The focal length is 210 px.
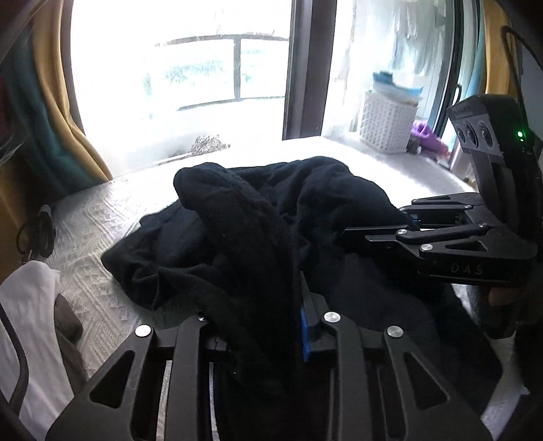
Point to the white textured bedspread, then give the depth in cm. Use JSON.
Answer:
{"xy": [101, 210], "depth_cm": 20.6}

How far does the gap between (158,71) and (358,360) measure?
180.7 cm

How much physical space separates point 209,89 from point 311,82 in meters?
1.443

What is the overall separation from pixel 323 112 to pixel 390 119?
0.513ft

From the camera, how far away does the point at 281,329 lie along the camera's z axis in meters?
0.095

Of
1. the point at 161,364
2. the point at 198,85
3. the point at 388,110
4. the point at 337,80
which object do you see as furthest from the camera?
the point at 198,85

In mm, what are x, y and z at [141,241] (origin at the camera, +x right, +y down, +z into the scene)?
(-102, 13, 142)

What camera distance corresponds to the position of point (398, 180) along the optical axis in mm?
289

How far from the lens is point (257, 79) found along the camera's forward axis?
148.6 centimetres

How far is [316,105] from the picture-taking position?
1.270ft

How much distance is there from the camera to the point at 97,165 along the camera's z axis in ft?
0.764

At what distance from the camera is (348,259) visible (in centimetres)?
13.9

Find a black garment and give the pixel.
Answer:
[258, 231]

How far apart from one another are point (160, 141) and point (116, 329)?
1673mm

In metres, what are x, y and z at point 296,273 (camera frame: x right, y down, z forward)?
(0.015, 0.026, 0.111)

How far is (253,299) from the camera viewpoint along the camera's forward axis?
0.096 meters

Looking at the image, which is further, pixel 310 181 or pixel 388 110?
pixel 388 110

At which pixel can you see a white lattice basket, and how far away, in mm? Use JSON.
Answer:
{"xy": [386, 125], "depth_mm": 319}

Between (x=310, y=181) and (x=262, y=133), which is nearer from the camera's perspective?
(x=310, y=181)

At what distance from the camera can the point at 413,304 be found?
110 millimetres
